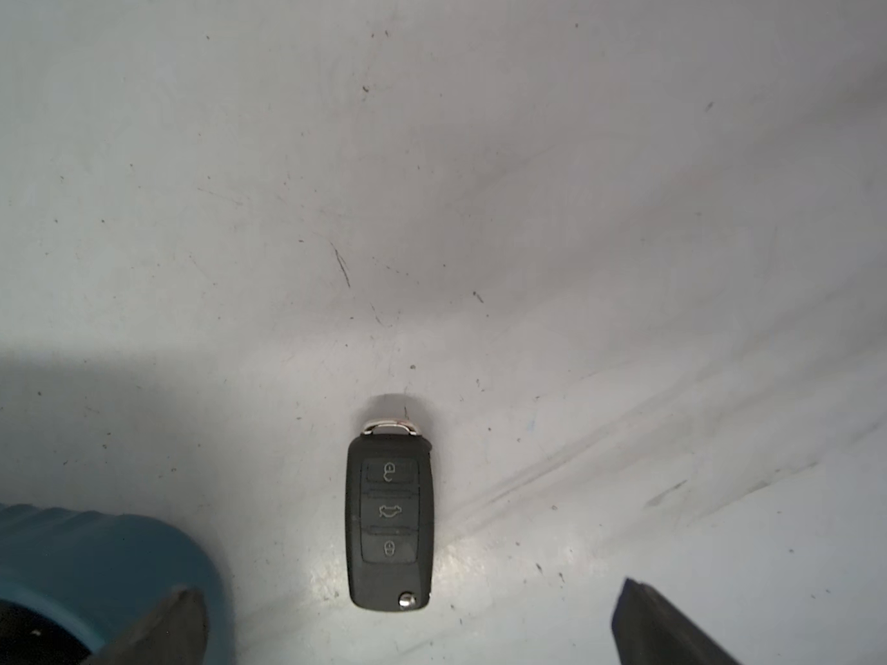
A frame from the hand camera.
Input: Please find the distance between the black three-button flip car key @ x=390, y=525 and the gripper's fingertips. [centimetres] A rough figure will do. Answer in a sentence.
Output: The straight-line distance between the gripper tips and the black three-button flip car key @ x=390, y=525 is 6 cm.
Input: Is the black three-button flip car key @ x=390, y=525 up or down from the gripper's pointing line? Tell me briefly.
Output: Go down.
